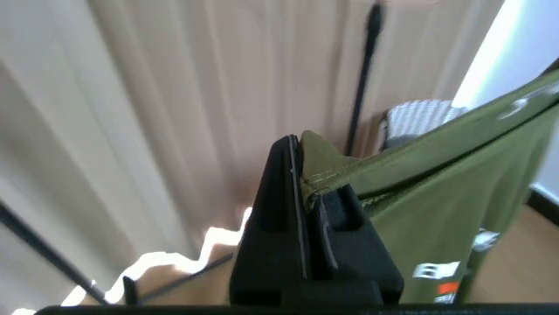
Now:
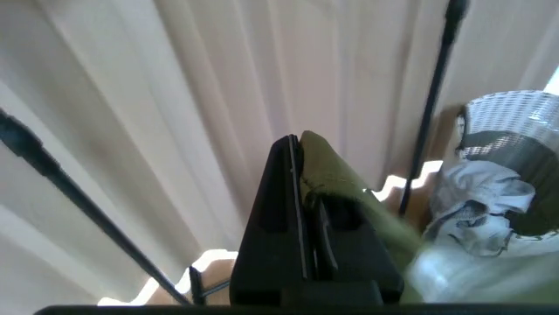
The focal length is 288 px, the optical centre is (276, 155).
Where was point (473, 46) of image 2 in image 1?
[395, 60]
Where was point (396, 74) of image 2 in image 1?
[329, 81]
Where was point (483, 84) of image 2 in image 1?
[404, 93]
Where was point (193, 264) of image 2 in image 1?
[127, 270]
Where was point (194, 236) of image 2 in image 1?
[130, 241]
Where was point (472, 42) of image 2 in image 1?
[394, 56]
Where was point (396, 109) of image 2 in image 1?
[331, 113]
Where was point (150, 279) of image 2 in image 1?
[76, 287]
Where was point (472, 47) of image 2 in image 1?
[394, 60]
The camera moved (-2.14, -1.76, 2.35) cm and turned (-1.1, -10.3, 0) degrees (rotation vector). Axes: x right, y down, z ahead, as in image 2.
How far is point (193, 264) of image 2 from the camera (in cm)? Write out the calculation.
Same point in image 1: (127, 270)
Lens distortion: small
Without the rotation = (127, 270) rotated by (1.1, 10.3, 0) degrees = (188, 256)
Disparity in y = 256 − 264 = -8 px, too small to triangulate
Estimated depth ≈ 107.2 cm
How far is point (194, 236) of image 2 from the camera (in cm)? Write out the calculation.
Same point in image 1: (130, 241)
Lens distortion: small
Without the rotation = (130, 241) rotated by (1.1, 10.3, 0) degrees = (191, 229)
Disparity in y = 229 − 236 = -7 px, too small to triangulate
Estimated depth ≈ 101.5 cm
